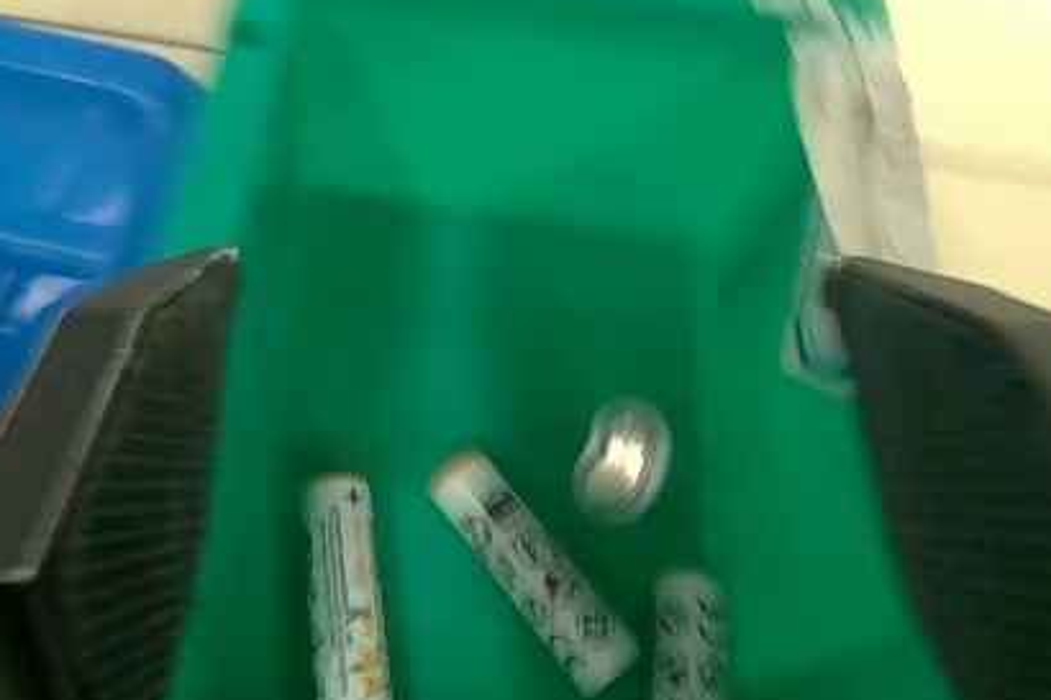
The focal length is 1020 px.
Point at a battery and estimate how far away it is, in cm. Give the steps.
Location: (552, 596)
Endpoints: (451, 460), (614, 675)
Apparent size = √((614 - 451)² + (675 - 460)²) = 270 px
Actual size ≈ 5.2 cm
Depth = focal length × actual size / apparent size = 1020 × 5.2 / 270 = 19.6 cm
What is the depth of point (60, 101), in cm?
20.2
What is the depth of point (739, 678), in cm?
19.6
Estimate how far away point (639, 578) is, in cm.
21.0
